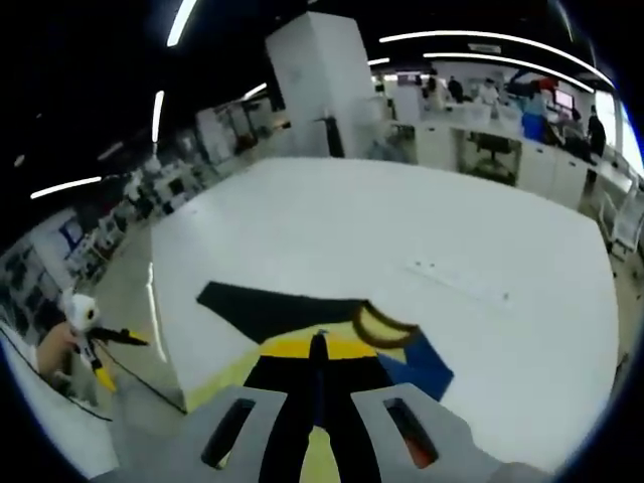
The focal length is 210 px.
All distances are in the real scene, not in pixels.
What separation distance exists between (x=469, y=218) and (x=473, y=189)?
21.6 centimetres

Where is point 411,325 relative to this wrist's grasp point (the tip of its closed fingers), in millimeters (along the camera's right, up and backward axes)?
(157, -98, -216)

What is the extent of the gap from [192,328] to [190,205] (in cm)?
121.2

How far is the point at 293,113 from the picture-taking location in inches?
112.23

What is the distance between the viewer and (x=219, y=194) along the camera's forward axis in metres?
1.33

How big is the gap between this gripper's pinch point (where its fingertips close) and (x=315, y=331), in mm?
291

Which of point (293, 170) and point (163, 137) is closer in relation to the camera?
point (293, 170)

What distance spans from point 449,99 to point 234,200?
19.519ft

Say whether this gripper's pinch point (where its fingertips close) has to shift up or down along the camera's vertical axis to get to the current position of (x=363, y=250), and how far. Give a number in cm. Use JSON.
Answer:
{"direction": "up", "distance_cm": 3.3}

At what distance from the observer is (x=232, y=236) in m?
0.79

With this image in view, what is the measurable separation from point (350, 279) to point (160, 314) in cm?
61.3

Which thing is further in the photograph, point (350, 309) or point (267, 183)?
point (267, 183)

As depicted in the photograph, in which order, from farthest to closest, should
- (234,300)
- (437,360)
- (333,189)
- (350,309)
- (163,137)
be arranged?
1. (163,137)
2. (333,189)
3. (234,300)
4. (350,309)
5. (437,360)

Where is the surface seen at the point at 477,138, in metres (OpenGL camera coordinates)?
(2.160, 1.406, -2.061)

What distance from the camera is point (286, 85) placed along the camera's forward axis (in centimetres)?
258.1

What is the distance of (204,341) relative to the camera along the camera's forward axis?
42.5 centimetres

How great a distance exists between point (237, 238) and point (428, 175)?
2.684 feet

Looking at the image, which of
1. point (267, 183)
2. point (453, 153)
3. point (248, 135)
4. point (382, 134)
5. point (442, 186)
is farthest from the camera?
point (248, 135)

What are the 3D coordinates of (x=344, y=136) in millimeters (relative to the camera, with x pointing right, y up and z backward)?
(335, 1371, -2540)

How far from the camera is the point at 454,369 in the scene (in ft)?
0.83

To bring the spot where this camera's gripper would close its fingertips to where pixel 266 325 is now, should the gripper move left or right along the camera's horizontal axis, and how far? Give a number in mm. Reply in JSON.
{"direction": "left", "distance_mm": 126}

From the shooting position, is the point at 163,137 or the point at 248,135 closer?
the point at 163,137

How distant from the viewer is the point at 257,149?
17.373 ft

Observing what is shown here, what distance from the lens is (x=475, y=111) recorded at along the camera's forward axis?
4.347ft

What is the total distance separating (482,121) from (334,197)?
185.1cm

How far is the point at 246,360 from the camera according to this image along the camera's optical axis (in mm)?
366

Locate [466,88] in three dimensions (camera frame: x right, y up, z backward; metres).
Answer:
(3.909, 4.070, -3.510)
